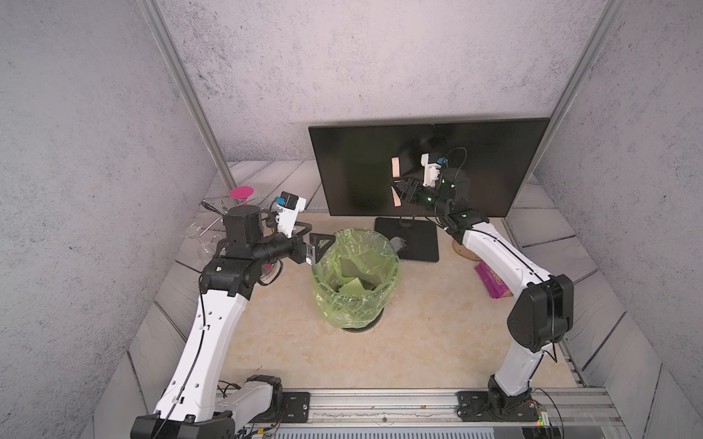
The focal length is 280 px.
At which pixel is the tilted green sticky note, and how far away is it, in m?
(354, 287), 0.909 m
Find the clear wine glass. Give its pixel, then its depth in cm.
(192, 228), 80.3 cm
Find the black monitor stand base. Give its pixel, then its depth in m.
(419, 236), 1.122 m
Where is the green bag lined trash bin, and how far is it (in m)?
(353, 277), 0.917 m
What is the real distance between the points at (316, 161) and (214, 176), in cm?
47.5
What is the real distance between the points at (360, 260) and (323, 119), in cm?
50.3
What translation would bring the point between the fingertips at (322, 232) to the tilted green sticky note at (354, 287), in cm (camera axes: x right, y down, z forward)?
7.3, 18.3, 23.5
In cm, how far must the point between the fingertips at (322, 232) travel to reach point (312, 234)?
9.6
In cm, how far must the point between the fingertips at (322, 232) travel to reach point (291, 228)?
10.6
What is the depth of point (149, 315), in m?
0.71
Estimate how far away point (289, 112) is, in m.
0.94
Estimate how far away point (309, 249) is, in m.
0.58
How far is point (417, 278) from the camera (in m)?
1.02
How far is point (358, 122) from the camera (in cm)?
96.3
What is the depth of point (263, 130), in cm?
98.5
